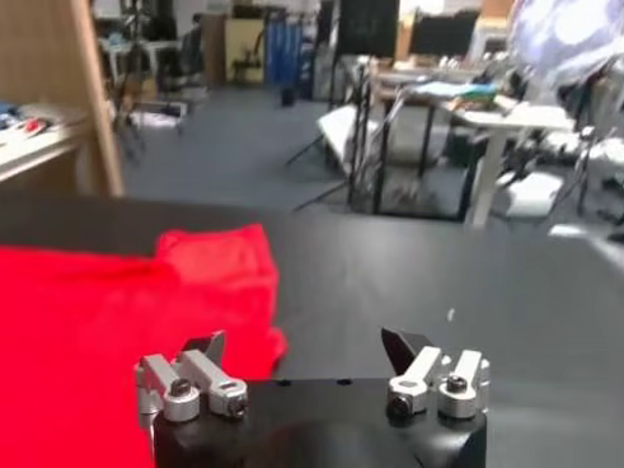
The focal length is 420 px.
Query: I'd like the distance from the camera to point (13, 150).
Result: 99.0 cm
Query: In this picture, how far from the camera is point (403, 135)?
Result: 373.4 cm
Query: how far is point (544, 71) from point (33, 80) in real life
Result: 168.0 cm
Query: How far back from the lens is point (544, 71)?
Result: 137.0 cm
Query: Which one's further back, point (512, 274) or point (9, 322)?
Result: point (512, 274)
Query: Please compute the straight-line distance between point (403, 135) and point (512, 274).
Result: 331.3 cm
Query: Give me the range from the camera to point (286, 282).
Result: 53.2 cm
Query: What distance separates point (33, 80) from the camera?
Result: 136.3 cm
